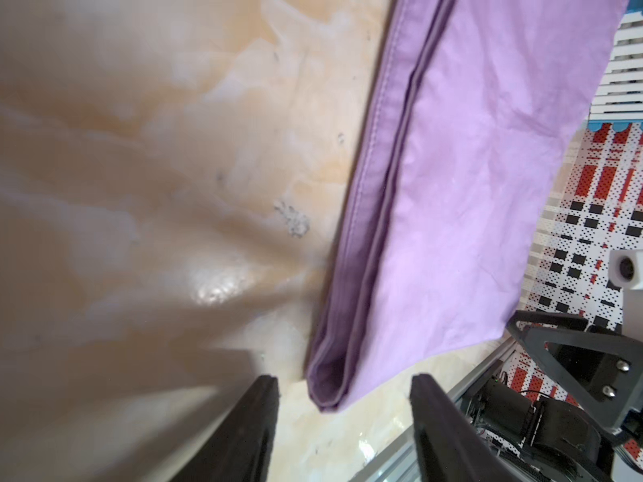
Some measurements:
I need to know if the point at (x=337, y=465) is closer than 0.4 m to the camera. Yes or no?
yes
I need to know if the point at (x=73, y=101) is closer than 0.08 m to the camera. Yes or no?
yes
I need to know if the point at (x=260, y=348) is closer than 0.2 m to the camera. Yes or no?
yes
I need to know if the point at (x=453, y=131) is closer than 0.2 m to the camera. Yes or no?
yes
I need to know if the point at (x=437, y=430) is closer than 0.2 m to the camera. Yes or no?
yes
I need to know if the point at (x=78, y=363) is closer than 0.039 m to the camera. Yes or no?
no
